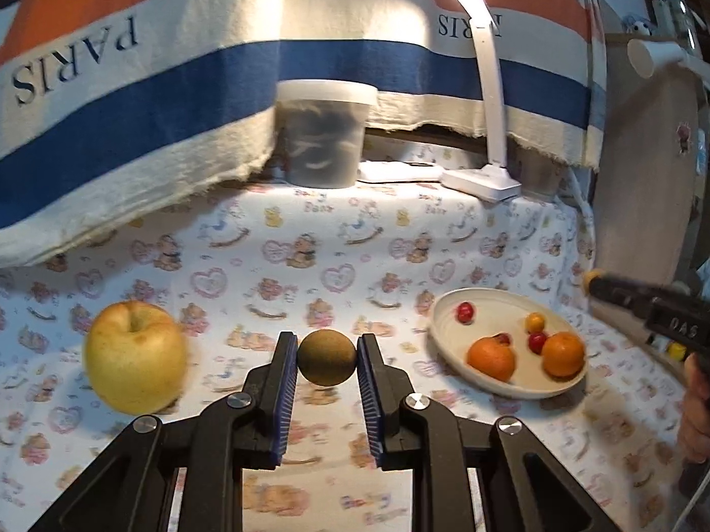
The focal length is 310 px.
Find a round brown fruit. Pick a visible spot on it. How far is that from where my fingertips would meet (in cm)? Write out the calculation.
Where the fingertips would meet: at (322, 342), depth ≈ 13.1 cm
Round brown fruit: at (327, 358), depth ≈ 11.0 cm
Forward = object depth − fingertip depth = 11.0 − 13.1 = -2.1 cm
Right of the fingertips ≈ 0.2 cm
Down from the fingertips ≈ 0.1 cm
Total distance = √(forward² + right² + down²) = √((-2.1)² + 0.2² + 0.1²) = 2.1 cm
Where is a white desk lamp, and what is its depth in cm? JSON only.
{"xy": [483, 176], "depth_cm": 36.0}
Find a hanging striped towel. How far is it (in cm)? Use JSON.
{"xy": [97, 90], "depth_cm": 16.9}
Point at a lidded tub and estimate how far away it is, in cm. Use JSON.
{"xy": [322, 136], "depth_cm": 27.9}
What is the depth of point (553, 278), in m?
0.384
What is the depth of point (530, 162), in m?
0.382
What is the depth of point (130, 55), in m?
0.170
